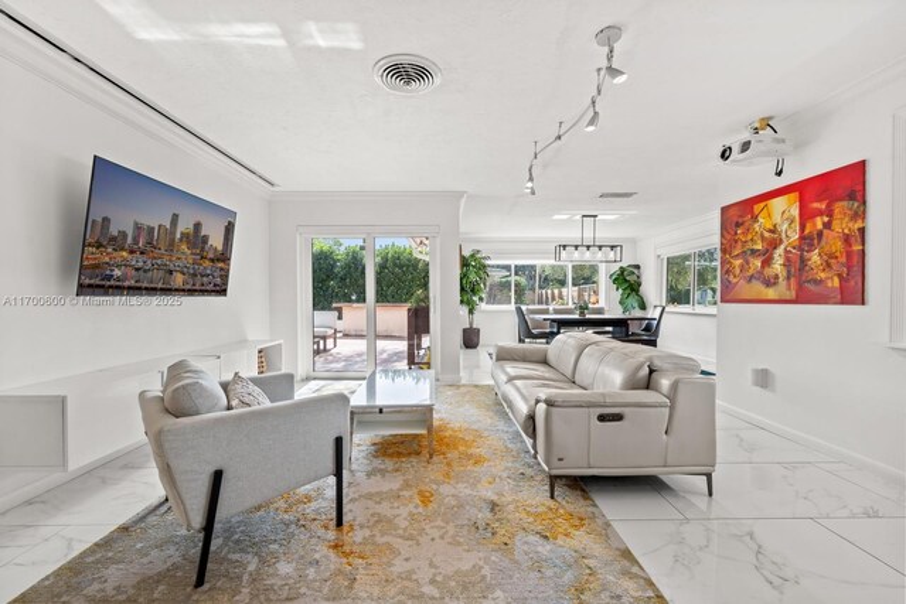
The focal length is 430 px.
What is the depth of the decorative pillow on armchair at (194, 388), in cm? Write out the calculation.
Endpoints: (161, 393), (225, 393)
Physical span ≈ 28.0 cm
Apparent span = 225 - 161 = 64 px
Depth = focal length * physical span / apparent span = 430 * 28.0 / 64 = 188.1 cm
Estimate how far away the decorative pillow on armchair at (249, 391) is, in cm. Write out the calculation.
Endpoints: (227, 401), (270, 401)
Physical span ≈ 22.3 cm
Apparent span = 270 - 227 = 43 px
Depth = focal length * physical span / apparent span = 430 * 22.3 / 43 = 223.0 cm
